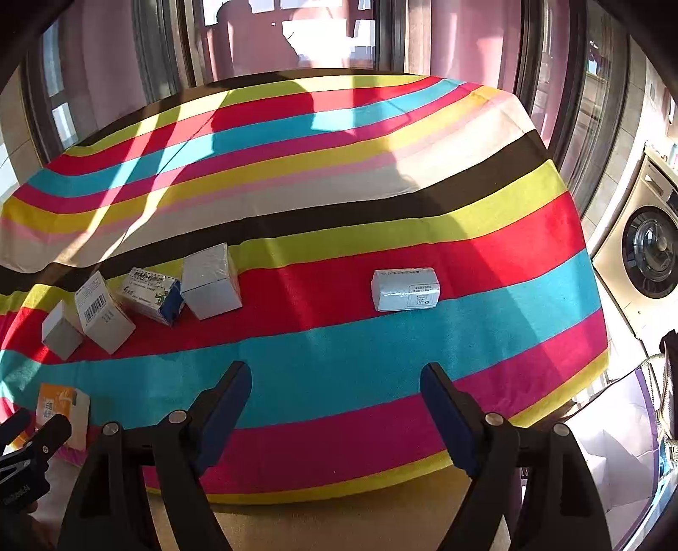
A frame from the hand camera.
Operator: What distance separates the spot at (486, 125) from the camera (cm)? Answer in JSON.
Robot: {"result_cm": 24.3}
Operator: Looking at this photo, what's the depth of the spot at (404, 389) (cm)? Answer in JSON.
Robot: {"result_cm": 15.6}
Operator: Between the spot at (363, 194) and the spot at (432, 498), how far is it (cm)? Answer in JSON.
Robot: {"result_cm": 30.4}
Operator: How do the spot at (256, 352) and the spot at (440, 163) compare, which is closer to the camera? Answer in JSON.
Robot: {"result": "spot at (256, 352)"}
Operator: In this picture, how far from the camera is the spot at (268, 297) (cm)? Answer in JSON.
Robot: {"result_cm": 20.3}
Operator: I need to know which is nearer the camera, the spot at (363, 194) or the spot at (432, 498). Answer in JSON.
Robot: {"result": "spot at (432, 498)"}
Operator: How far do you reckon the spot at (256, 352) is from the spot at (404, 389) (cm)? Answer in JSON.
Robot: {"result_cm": 10.3}
